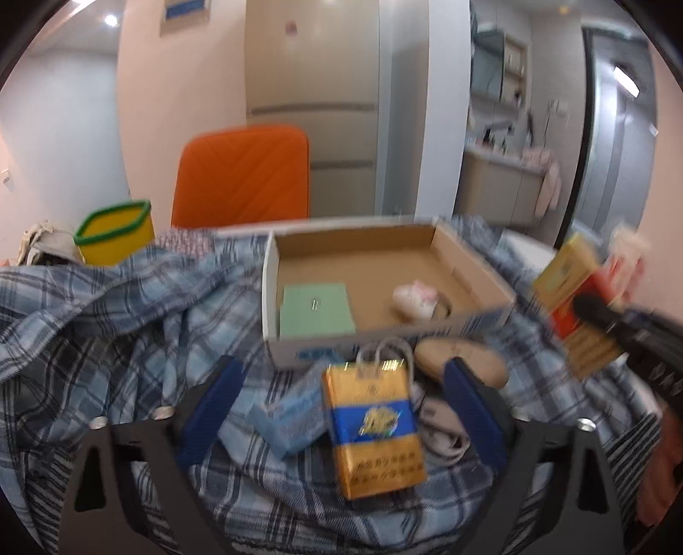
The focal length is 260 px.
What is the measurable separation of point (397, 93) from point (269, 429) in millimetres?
1596

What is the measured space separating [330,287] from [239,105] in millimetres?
1404

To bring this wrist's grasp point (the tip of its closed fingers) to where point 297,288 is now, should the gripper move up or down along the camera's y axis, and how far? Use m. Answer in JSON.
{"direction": "up", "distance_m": 0.030}

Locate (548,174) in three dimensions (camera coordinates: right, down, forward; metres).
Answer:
(1.357, -0.720, 1.190)

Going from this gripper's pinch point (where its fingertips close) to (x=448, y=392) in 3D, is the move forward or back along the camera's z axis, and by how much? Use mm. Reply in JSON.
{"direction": "back", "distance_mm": 33}

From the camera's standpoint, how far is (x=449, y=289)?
12.06 inches

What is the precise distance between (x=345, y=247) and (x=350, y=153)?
2.555 ft

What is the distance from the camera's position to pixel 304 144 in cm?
44.2

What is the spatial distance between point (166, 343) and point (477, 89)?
2036 millimetres

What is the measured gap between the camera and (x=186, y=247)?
13.59 inches

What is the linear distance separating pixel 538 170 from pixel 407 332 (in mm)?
1740

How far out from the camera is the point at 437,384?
16.4 centimetres

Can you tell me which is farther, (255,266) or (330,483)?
(255,266)

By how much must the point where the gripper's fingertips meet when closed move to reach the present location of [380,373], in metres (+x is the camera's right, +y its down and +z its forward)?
(0.027, 0.024, 0.037)

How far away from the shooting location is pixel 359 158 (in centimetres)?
99.0

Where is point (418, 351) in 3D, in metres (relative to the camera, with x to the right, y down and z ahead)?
(0.060, 0.051, 0.189)

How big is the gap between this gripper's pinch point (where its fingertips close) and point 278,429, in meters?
0.07

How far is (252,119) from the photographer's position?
81.4cm

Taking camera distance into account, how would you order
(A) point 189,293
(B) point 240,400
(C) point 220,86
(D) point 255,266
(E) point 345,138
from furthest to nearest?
(C) point 220,86 > (E) point 345,138 > (D) point 255,266 > (A) point 189,293 > (B) point 240,400

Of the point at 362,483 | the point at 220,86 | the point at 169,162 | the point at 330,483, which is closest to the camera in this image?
the point at 362,483

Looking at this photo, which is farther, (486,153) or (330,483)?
(486,153)

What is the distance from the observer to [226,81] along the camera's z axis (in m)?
1.02

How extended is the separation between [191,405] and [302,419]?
0.320 ft

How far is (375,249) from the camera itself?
1.211ft

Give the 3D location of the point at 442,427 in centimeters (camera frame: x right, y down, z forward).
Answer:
(6.7, 9.4, 14.5)

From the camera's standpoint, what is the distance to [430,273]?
1.092ft

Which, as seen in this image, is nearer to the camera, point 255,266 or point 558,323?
point 558,323
